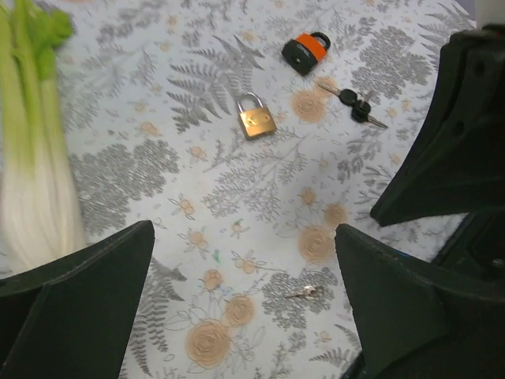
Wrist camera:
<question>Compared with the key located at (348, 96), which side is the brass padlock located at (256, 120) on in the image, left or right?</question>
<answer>Left.</answer>
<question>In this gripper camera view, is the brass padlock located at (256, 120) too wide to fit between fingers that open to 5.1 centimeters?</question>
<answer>No.</answer>
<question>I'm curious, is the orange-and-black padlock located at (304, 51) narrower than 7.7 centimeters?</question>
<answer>Yes.</answer>
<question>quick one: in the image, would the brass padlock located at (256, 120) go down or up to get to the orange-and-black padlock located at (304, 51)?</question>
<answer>Up.</answer>
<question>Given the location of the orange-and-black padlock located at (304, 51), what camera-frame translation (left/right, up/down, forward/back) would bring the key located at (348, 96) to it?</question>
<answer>Left by 6.1 centimeters, up by 4.9 centimeters, back by 2.0 centimeters.</answer>
